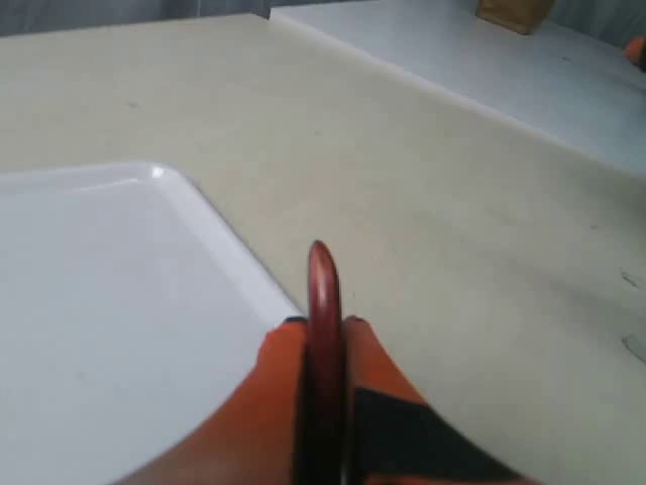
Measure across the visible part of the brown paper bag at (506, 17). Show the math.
Real size ≈ 17.3 cm
Edges: (478, 17), (545, 17)
Size in pixels = 545 − 478 = 67 px
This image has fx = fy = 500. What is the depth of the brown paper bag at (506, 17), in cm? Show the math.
Distance from the camera = focal length × real size ÷ size in pixels = 500 × 17.3 ÷ 67 = 129.1 cm
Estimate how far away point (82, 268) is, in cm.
28.5
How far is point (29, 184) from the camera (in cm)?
32.4
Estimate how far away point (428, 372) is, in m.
0.293
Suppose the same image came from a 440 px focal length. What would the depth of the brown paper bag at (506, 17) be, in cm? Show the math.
Distance from the camera = focal length × real size ÷ size in pixels = 440 × 17.3 ÷ 67 = 113.6 cm
